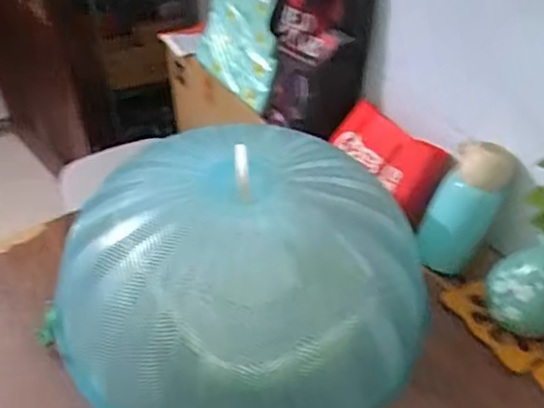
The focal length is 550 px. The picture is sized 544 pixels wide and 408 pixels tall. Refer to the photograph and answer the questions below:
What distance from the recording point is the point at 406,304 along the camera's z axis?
662mm

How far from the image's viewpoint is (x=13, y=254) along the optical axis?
83.4 centimetres

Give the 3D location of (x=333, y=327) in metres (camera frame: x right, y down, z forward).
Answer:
(0.072, 0.145, 0.643)

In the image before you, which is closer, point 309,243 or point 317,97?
point 309,243

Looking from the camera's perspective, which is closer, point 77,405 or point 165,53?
point 77,405

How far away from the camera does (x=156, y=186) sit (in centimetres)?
66.7

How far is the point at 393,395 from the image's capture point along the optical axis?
666mm

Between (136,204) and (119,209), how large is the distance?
23mm

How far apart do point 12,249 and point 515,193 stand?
72.5cm

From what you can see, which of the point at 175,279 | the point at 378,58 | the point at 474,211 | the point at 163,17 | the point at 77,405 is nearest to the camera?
the point at 175,279

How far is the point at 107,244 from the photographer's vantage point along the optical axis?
64.4 cm

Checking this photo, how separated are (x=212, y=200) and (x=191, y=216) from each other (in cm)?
3.1

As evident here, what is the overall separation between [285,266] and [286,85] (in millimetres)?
451

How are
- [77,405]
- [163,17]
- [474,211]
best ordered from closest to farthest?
[77,405] → [474,211] → [163,17]

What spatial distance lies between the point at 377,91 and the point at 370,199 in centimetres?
34.4

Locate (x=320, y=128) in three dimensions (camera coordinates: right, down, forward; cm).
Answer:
(9.1, -14.2, 103.3)

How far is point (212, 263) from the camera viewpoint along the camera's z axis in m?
0.61

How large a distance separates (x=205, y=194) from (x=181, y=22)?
0.89 metres

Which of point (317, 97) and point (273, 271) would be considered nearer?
point (273, 271)

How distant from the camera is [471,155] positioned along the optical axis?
742mm

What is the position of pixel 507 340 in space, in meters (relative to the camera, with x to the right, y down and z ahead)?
(0.312, 0.181, 0.727)

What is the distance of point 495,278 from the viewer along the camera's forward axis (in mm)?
709

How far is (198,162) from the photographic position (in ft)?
2.28
